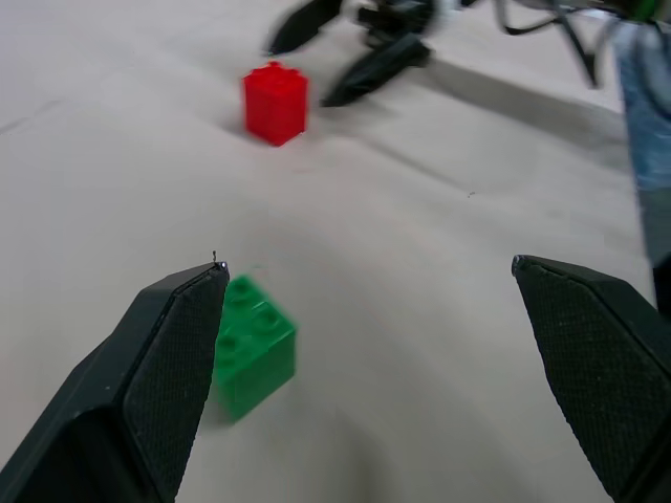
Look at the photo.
Compute the norm of the vector from the point at x=614, y=246 to the point at x=585, y=435. [cm] Digits only.
21.5
What's nearer the camera in this picture, the point at x=614, y=246 or the point at x=585, y=435?
point at x=585, y=435
Tell me the distance from the viewpoint to the point at x=622, y=354. [cm] Digits only.
6.5
Say the depth of the point at x=620, y=176. [cm] Digits only.
29.6
